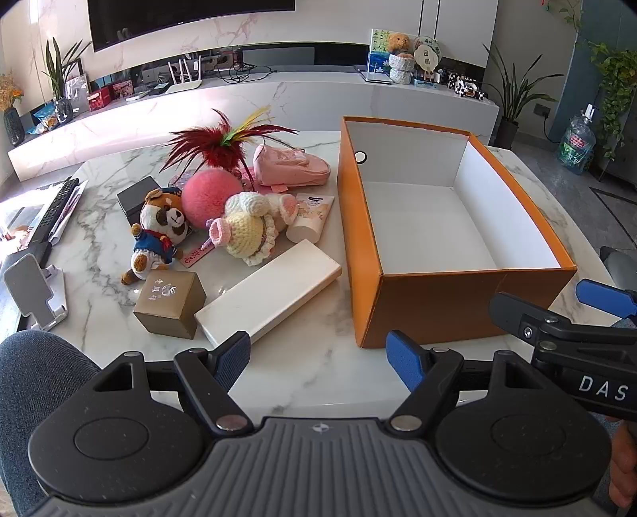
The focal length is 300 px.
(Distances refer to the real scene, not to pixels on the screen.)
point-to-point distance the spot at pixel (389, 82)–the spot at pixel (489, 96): 2.1 ft
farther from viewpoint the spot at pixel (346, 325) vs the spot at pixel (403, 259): The spot at pixel (403, 259)
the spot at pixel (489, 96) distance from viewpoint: 4.3 ft
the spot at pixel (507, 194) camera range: 1.0 ft
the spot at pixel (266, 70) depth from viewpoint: 4.6 ft
